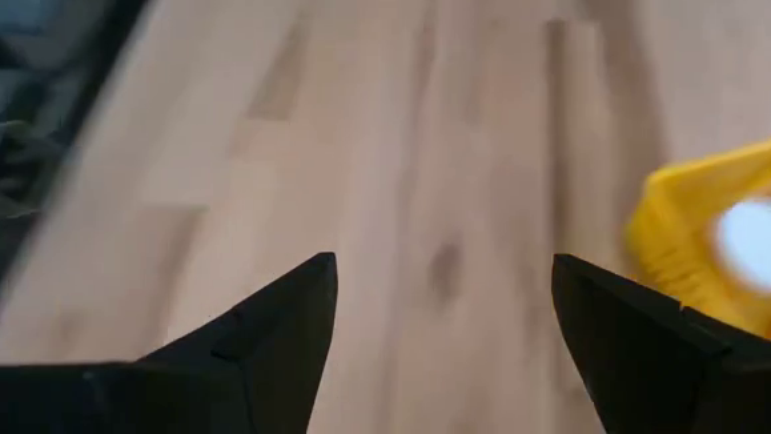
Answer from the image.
Query: Pulling the white cap located at [767, 249] toward the side edge of the photo it's farthest from: right or left?
Result: left
Query: Does the white cap located at [767, 249] come after or before the image centre in a left-to-right scan?
Result: after
